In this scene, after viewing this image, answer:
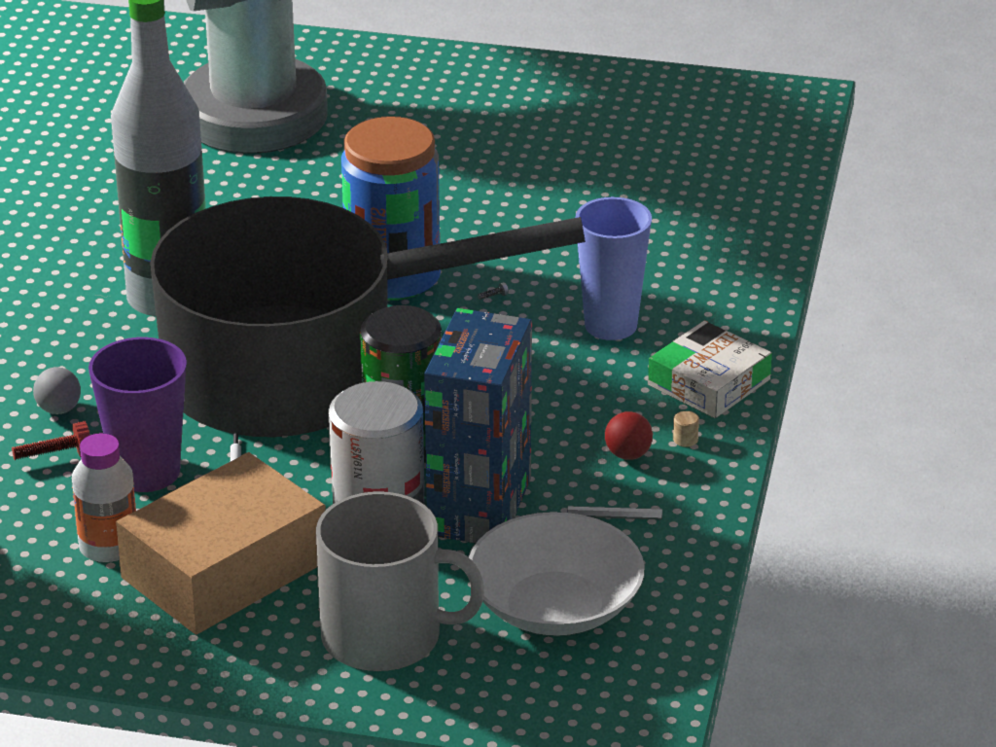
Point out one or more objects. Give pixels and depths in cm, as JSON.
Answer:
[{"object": "box", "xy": [709, 369], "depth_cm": 256.1}, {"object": "bowl", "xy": [557, 572], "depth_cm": 237.8}]

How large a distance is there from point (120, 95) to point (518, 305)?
400 mm

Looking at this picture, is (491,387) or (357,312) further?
(357,312)

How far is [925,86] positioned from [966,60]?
10.6cm

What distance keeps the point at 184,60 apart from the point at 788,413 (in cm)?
116.6

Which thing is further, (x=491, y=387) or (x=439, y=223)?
(x=439, y=223)

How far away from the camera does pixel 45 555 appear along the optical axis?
7.884 ft

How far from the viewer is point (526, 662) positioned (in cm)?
229.6

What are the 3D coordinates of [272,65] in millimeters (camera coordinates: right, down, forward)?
(-215, -295, 2887)

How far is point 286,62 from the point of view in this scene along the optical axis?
2900mm

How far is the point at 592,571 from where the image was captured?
237.2 cm

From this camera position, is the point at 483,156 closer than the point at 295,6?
Yes

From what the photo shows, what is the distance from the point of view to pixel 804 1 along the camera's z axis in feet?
15.831

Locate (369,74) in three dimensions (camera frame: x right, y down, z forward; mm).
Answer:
(-129, -300, 3030)

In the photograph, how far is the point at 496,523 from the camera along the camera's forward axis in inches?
94.37

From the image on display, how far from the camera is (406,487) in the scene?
2392 mm

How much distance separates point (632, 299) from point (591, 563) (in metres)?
0.333

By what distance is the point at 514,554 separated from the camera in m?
2.375
